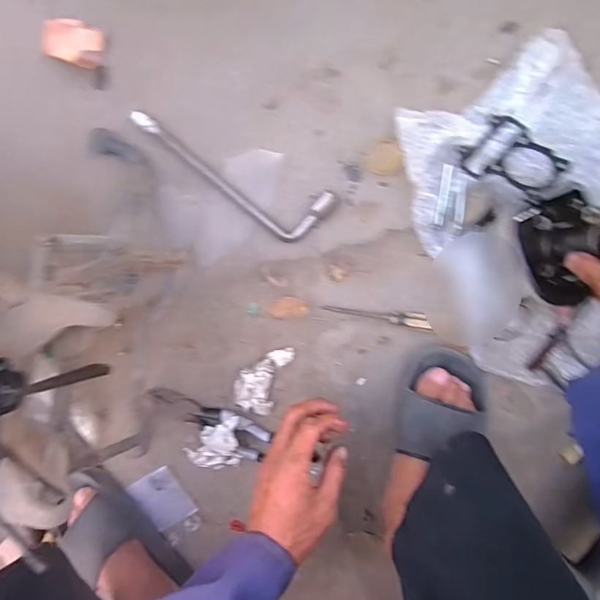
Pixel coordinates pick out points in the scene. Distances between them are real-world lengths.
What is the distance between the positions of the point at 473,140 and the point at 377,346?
0.847 feet

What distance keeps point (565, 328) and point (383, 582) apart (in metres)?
0.40

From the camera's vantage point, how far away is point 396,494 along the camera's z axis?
0.49m

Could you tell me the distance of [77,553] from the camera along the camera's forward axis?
1.779ft

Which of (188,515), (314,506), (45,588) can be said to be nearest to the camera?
(314,506)

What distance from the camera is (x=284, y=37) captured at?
488 mm

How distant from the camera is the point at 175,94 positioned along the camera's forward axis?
1.680 ft

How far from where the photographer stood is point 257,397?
54.6cm

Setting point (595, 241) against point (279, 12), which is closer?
point (595, 241)

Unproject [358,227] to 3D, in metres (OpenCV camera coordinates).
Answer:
(0.071, -0.087, 0.517)

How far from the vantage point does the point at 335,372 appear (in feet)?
1.80

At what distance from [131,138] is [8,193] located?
19.7 cm

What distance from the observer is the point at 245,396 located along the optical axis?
1.781 feet

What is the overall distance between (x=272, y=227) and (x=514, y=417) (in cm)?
37.6

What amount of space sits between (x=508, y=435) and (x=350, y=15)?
0.53 metres

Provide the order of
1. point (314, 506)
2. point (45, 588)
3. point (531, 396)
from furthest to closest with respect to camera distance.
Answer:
point (531, 396) > point (45, 588) > point (314, 506)

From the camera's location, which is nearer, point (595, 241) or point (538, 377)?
point (595, 241)

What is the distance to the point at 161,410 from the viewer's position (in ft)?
1.88

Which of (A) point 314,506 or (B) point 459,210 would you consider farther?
(B) point 459,210

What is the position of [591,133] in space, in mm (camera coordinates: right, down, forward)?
(309, -176, 452)

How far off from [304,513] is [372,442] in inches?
7.88

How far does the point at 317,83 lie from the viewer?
0.49 m

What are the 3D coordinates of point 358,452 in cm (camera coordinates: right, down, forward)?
(7.7, 20.1, 56.4)
